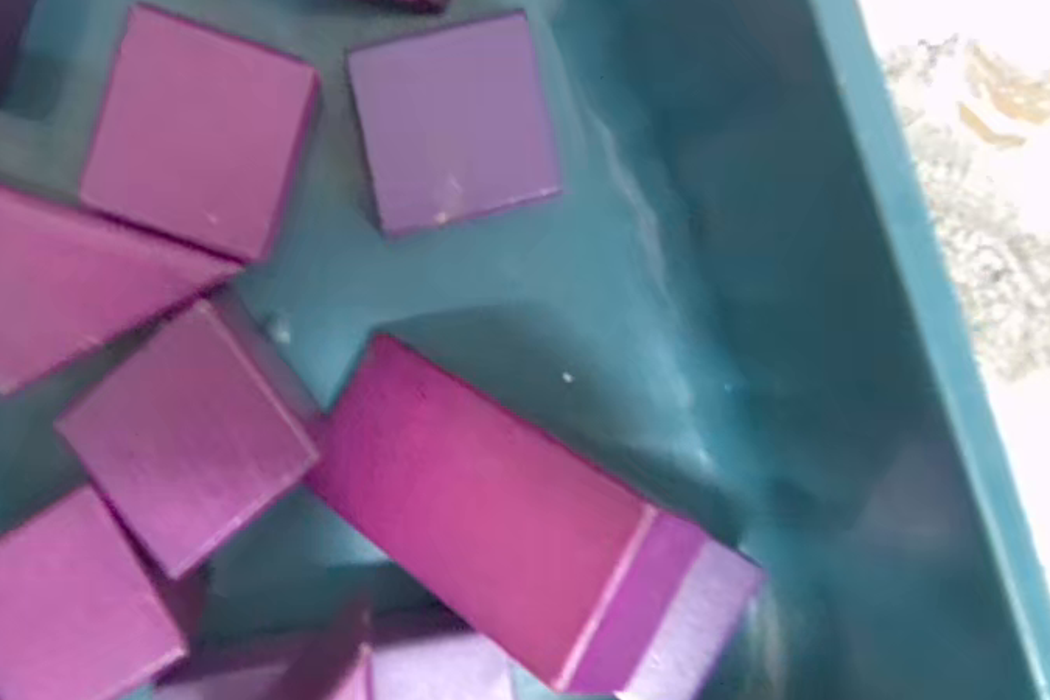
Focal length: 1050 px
Of the two upright gridlines in a rule-of-thirds overlay, which one, left or right, is closer to the purple bricks?
(1) right
(2) left
(2) left

Would the right arm have the shorter reach to the purple bricks, if arms stood at the photo's left and right edges?
(1) no
(2) yes
(1) no

